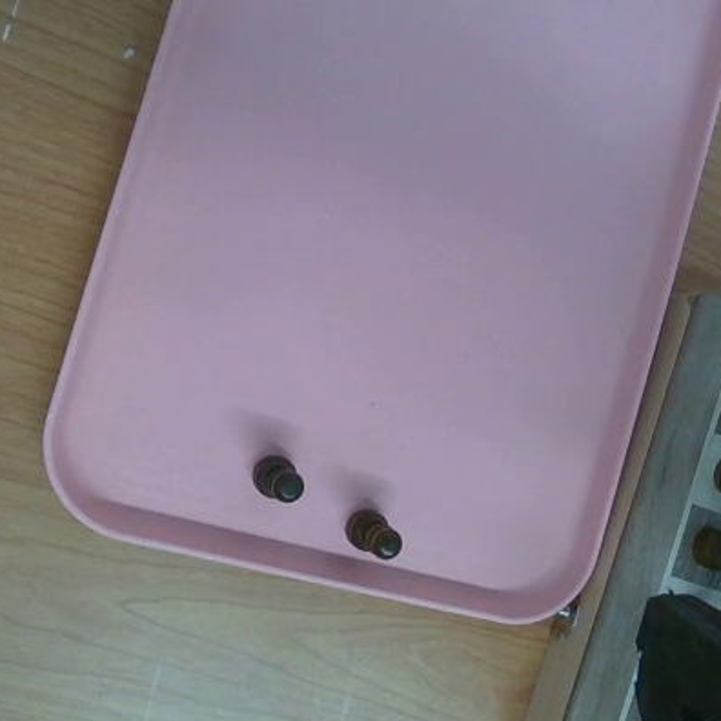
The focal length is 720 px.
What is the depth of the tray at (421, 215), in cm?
28.4
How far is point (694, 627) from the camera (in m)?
0.081
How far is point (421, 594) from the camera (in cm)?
27.4
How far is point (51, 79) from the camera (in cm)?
24.1
